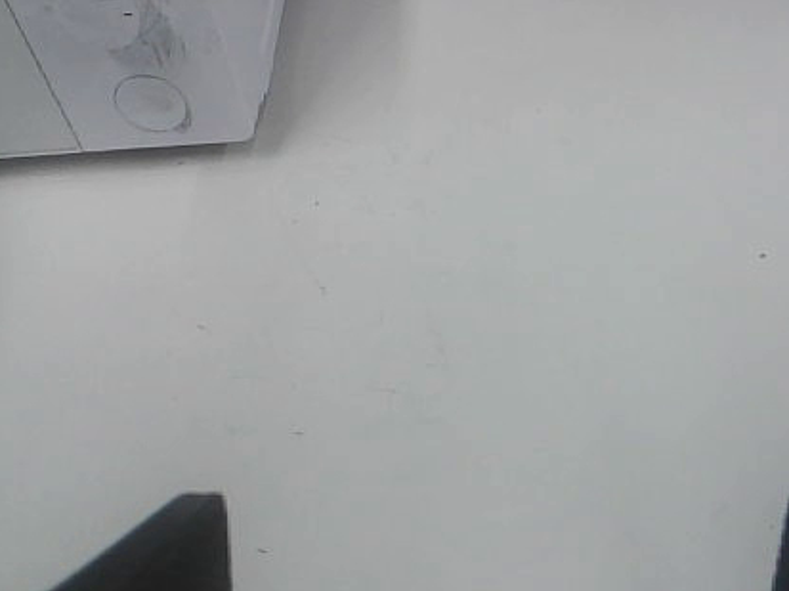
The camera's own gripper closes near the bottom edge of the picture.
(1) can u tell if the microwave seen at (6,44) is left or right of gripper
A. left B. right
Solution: A
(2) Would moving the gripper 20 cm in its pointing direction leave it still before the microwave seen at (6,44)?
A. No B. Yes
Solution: B
